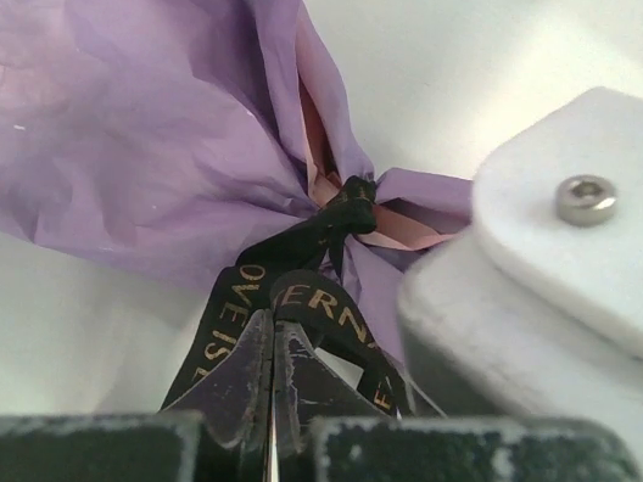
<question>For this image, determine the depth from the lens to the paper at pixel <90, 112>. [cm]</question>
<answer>Approximately 19.2cm.</answer>
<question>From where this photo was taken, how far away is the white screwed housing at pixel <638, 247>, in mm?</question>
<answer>I'd estimate 54mm.</answer>
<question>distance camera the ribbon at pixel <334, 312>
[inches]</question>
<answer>Around 5.7in.</answer>
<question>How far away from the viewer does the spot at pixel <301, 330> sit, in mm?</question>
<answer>That's 126mm.</answer>
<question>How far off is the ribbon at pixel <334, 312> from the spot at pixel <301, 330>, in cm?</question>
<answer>Around 2.0cm.</answer>
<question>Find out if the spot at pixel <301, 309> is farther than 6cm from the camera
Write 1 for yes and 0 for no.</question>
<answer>1</answer>
